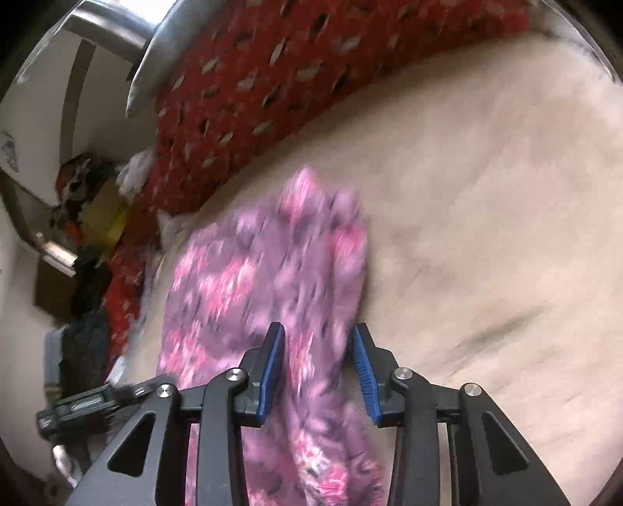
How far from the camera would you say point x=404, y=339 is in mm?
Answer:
104 millimetres
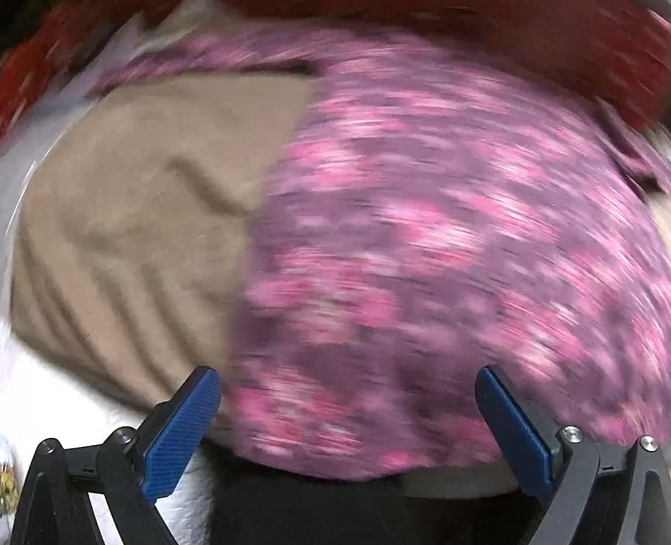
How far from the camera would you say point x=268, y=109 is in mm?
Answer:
260 millimetres
